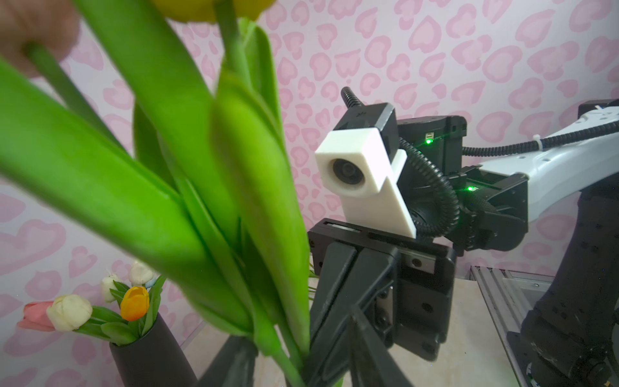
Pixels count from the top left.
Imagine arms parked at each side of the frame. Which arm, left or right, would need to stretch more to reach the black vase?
right
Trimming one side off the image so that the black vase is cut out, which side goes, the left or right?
left
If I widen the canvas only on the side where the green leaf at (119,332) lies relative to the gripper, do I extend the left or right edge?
left
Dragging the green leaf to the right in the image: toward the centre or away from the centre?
toward the centre
